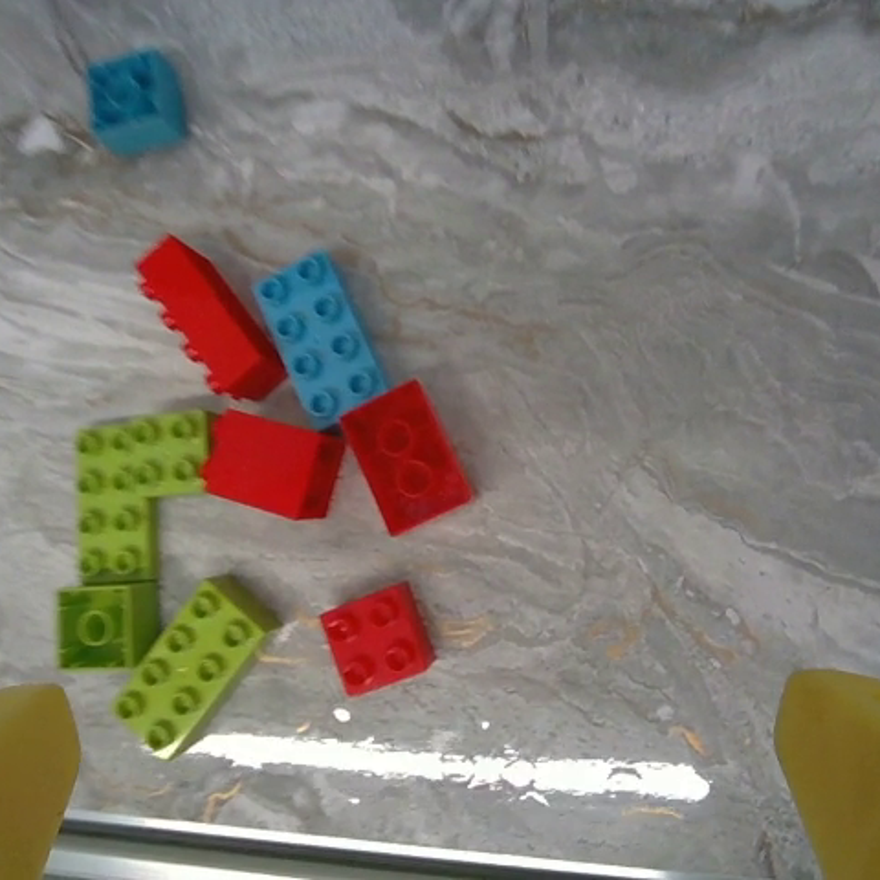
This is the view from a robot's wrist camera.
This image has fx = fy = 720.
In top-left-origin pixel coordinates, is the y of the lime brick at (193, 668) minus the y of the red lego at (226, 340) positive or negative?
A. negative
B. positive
B
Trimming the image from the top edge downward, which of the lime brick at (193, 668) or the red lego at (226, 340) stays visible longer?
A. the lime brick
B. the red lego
A
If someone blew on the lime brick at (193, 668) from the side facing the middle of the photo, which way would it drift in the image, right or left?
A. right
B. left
B
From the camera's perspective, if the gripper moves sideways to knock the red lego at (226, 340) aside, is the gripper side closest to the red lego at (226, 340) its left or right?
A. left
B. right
A
